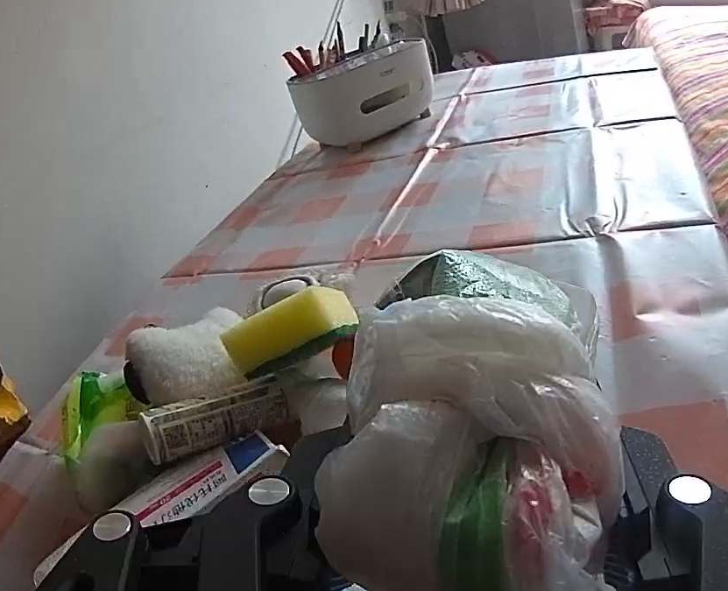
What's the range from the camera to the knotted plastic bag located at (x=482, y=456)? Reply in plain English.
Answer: Looking through the camera, the knotted plastic bag located at (x=482, y=456) is about 7.3 cm away.
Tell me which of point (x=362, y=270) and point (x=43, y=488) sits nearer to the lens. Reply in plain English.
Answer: For point (x=362, y=270) versus point (x=43, y=488), closer to the camera is point (x=43, y=488).
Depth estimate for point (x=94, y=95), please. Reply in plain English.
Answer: The scene depth at point (x=94, y=95) is 71.2 cm.
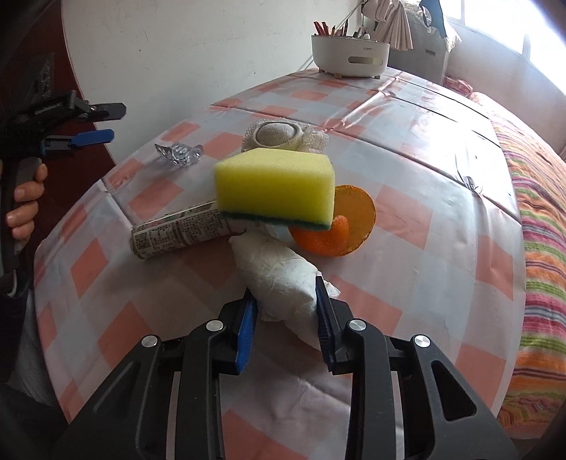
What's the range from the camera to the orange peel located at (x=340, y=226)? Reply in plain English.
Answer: Looking through the camera, the orange peel located at (x=340, y=226) is about 13.1 cm away.
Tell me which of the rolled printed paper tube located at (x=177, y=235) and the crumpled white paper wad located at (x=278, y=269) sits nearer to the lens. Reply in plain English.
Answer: For the rolled printed paper tube located at (x=177, y=235) versus the crumpled white paper wad located at (x=278, y=269), closer to the camera is the crumpled white paper wad.
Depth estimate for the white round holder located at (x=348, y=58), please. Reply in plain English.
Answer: The scene depth at the white round holder located at (x=348, y=58) is 39.3 cm.
